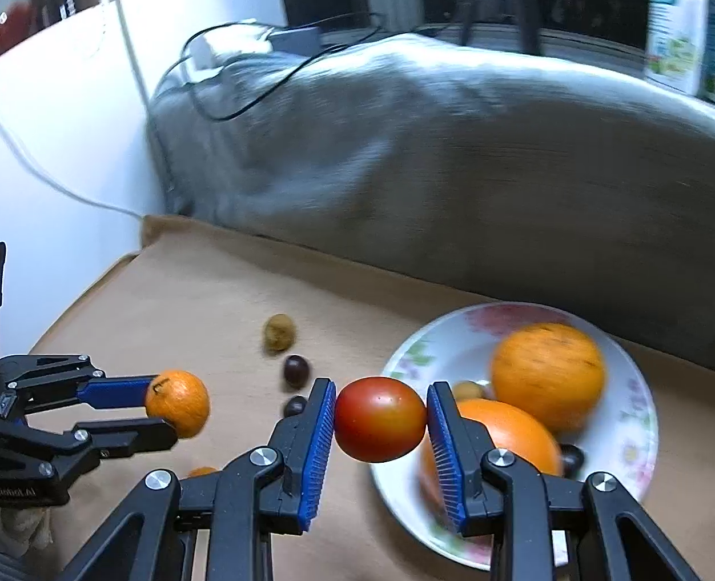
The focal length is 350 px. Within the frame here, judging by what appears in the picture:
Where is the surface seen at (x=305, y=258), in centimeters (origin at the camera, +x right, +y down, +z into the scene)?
(-5.2, -3.2, 35.1)

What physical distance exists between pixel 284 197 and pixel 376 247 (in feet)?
0.31

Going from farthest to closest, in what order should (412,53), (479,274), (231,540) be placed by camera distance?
1. (479,274)
2. (412,53)
3. (231,540)

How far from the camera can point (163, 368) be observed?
0.960 feet

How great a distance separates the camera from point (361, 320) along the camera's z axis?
0.950 feet

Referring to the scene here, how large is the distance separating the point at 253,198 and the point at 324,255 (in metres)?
0.09

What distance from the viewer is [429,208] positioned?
22.9 cm

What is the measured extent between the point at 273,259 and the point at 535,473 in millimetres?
341

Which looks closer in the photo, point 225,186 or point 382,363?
point 382,363

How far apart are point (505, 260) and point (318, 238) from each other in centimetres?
16.4

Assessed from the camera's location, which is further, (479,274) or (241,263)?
(241,263)

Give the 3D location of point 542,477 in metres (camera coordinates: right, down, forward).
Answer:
(0.043, 0.044, 0.066)

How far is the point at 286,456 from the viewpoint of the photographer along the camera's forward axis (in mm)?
80

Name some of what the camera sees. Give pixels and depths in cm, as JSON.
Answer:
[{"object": "tomato", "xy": [379, 418], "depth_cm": 10.9}, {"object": "plate", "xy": [639, 398], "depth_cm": 16.1}]

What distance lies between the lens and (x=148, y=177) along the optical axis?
44.8cm

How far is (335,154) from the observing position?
0.829 feet

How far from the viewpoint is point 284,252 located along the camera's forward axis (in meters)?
0.37

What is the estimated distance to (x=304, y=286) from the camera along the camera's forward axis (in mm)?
332
